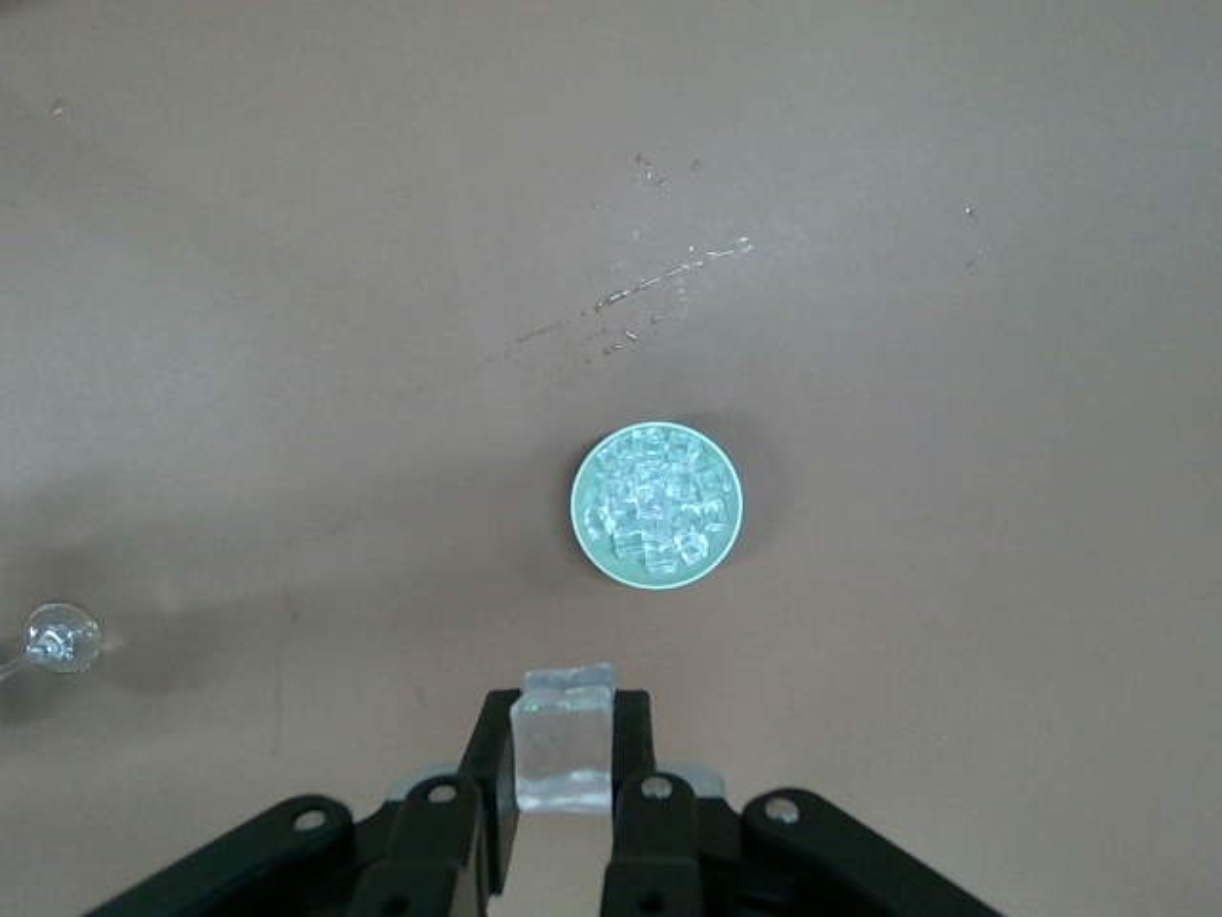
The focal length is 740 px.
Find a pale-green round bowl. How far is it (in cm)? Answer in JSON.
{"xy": [659, 505], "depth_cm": 59.0}
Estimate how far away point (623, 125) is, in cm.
58.1
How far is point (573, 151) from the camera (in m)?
0.585
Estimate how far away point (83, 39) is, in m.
0.581
